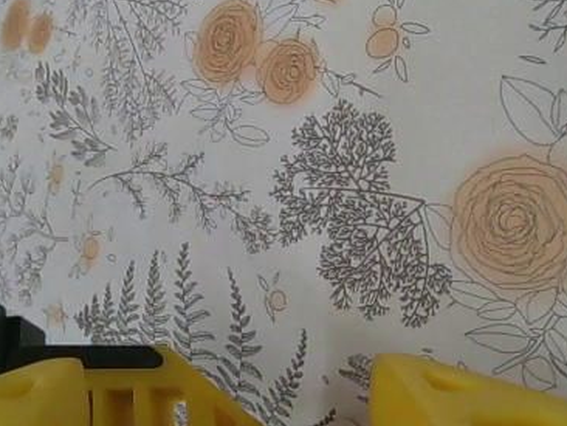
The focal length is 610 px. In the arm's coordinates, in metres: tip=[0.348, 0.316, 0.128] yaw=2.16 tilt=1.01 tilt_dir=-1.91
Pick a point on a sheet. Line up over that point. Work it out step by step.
Sheet: at (318, 76)
Where the gripper would land: (496, 362)
Offset right in the picture ≈ -0.051 m
Offset up in the picture ≈ 0.105 m
Picture right, in the arm's axes = (cos(yaw), sin(yaw)) = (cos(2.16), sin(2.16)) = (-0.556, 0.831)
Picture up, in the arm's axes = (-sin(yaw), cos(yaw)) = (-0.831, -0.556)
Move = offset right × picture right + offset up × picture up = -0.051 × (-0.556, 0.831) + 0.105 × (-0.831, -0.556) = (-0.059, -0.101) m
New position = tip + move = (0.348, 0.316) + (-0.059, -0.101) = (0.289, 0.215) m
Length of the move = √((-0.059)² + (-0.101)²) = 0.117 m
Lined up to begin with (within 0.02 m)? 0.117 ≥ 0.02, so no
